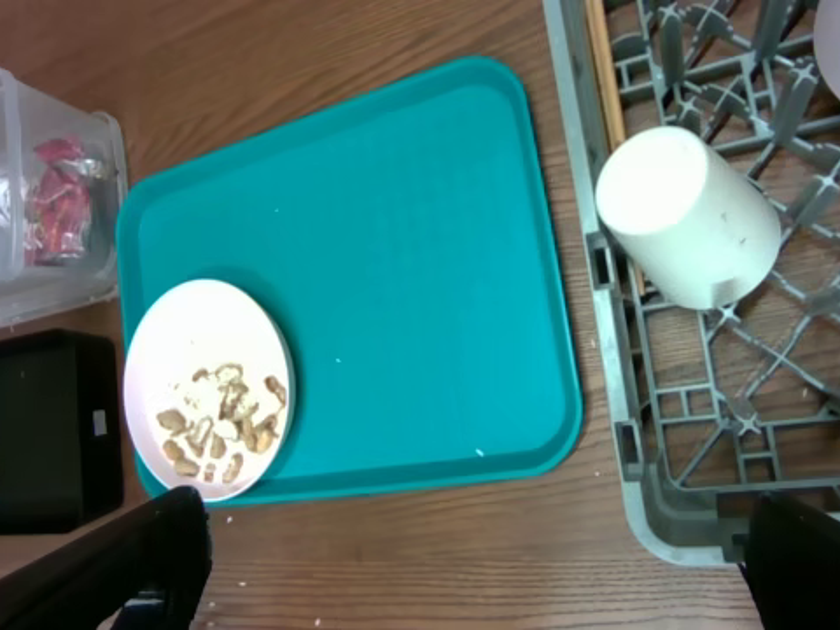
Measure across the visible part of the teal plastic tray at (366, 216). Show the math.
Actual size ≈ 30.4 cm
Edges: (307, 118), (376, 493)
Size in pixels = √((376 − 307)² + (493 − 118)²) = 381 px
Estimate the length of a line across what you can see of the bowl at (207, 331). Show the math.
Actual size ≈ 18.4 cm
Edges: (210, 280), (210, 501)
Size in pixels = 501 − 280 = 221 px
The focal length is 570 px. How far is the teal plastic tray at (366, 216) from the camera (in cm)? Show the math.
Distance from the camera = focal length × actual size ÷ size in pixels = 570 × 30.4 ÷ 381 = 45.5 cm
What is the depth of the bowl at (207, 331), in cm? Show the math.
Distance from the camera = focal length × actual size ÷ size in pixels = 570 × 18.4 ÷ 221 = 47.5 cm
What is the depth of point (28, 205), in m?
0.459
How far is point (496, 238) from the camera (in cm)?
41.2
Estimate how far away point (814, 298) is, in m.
0.312
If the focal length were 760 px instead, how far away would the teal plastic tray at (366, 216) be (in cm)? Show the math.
Distance from the camera = focal length × actual size ÷ size in pixels = 760 × 30.4 ÷ 381 = 60.6 cm
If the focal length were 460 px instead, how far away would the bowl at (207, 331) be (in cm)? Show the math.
Distance from the camera = focal length × actual size ÷ size in pixels = 460 × 18.4 ÷ 221 = 38.3 cm
